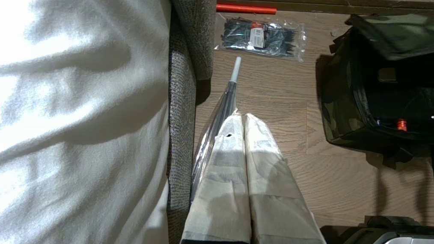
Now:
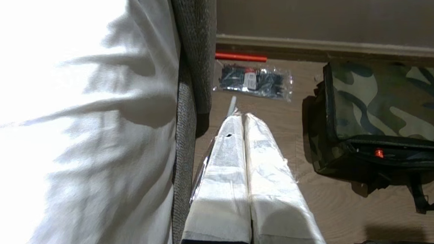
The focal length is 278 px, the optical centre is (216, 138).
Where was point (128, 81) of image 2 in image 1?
[78, 91]
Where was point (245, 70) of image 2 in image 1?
[252, 25]
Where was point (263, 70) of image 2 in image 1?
[272, 25]
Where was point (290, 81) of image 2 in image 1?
[302, 38]
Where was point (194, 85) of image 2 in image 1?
[191, 52]
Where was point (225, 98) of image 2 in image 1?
[228, 59]
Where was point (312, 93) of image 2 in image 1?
[328, 51]
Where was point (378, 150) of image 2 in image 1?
[401, 121]
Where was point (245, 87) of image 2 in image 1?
[250, 46]
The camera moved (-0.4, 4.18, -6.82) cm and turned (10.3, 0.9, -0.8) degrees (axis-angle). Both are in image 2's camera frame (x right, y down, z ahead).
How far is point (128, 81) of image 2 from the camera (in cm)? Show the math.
Match in image 1: (78, 91)
Lens distortion: small
Without the rotation = (78, 91) rotated by (-10.3, -0.9, 0.8) degrees = (75, 139)
Shift in y = 139 - 81 = 58 px
Pixels from centre = 139 - 138 = 1 px
Depth = (focal length * move down - pixels from centre * move ahead) / shift = (278 * 4.18 - 1 * (-6.82)) / 58 = (1162.04 - (-6.82)) / 58 = 1168.86 / 58 = 20.2 cm
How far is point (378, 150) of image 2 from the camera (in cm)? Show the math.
Match in image 1: (401, 121)
Lens distortion: small
Without the rotation = (401, 121) rotated by (-10.3, -0.9, 0.8) degrees = (396, 174)
Shift in y = 174 - 150 = 24 px
Pixels from centre = 174 - 138 = 36 px
Depth = (focal length * move down - pixels from centre * move ahead) / shift = (278 * 4.18 - 36 * (-6.82)) / 24 = (1162.04 - (-245.52)) / 24 = 1407.56 / 24 = 58.6 cm
